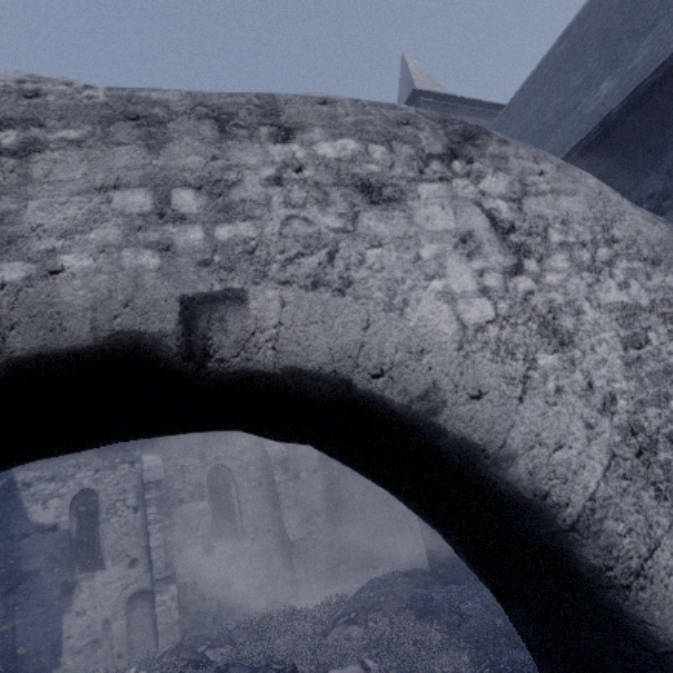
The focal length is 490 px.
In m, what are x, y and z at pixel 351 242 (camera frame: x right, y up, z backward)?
(0.05, 0.29, -1.48)

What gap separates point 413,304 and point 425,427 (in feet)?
1.15

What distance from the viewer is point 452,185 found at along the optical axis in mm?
1696

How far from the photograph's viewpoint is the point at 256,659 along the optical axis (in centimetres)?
1038

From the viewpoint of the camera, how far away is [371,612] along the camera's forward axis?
35.5 feet

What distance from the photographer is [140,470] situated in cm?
1820

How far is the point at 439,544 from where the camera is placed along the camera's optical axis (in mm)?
12621

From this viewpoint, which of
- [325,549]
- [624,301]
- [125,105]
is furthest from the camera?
[325,549]

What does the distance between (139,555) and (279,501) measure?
4753 mm

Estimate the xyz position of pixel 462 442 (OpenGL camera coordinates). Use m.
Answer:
(0.34, -0.28, -1.33)

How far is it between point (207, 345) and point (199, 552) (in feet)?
60.9

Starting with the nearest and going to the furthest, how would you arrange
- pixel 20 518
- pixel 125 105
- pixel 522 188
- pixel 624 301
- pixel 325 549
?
pixel 125 105 < pixel 624 301 < pixel 522 188 < pixel 20 518 < pixel 325 549

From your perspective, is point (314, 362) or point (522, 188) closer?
point (314, 362)

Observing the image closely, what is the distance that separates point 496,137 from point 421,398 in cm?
113

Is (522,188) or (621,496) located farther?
(522,188)

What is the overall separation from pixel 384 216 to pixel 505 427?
74 cm

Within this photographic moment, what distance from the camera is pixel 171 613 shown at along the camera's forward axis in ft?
51.4

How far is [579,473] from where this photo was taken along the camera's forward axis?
4.37 ft

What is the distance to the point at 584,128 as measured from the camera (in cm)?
858

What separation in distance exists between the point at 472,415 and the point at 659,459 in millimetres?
578

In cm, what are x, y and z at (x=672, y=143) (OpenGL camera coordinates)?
(514, 295, -705)

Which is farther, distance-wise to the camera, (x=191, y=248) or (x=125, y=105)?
(x=125, y=105)

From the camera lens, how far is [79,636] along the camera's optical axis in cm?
1599
